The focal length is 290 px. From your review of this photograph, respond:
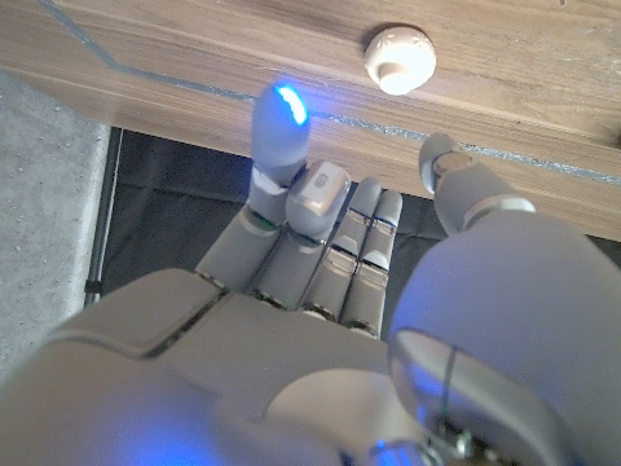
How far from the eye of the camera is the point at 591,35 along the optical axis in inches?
6.30

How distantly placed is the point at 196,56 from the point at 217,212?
1.236 feet

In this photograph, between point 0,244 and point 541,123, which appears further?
point 0,244

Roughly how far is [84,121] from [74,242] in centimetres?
22.3

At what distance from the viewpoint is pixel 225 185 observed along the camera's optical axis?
0.63 meters

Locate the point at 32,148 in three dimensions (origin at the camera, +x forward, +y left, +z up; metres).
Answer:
(0.511, 0.446, 0.126)

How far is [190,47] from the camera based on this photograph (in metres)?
0.28

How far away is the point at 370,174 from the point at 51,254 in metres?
0.61

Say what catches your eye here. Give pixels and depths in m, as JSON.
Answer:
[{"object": "table", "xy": [498, 78], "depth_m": 0.211}]

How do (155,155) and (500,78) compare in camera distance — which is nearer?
(500,78)

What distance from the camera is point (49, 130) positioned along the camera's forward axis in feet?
1.74

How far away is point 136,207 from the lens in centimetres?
65.2

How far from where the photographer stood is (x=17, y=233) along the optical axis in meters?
0.51

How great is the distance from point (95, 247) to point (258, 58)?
0.59 metres

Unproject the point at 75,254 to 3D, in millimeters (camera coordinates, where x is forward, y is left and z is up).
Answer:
(633, 478, -42)

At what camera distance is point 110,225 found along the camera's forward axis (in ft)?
2.15

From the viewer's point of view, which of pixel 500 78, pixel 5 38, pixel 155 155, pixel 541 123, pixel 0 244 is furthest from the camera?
pixel 155 155

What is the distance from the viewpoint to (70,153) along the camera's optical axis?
0.58 m
